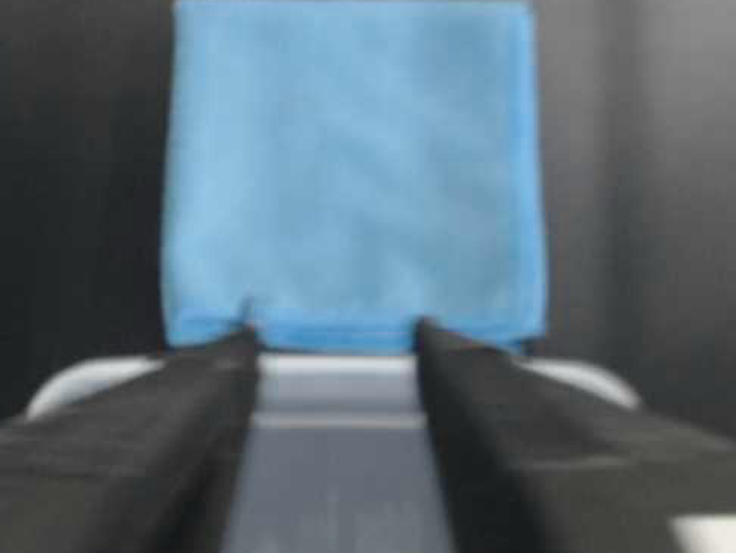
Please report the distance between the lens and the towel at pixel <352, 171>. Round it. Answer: 16 inches
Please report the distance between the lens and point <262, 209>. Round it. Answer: 16 inches
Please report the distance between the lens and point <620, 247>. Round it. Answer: 16 inches
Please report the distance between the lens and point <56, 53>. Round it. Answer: 17 inches
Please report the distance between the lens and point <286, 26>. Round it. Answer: 16 inches
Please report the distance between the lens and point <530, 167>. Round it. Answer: 16 inches
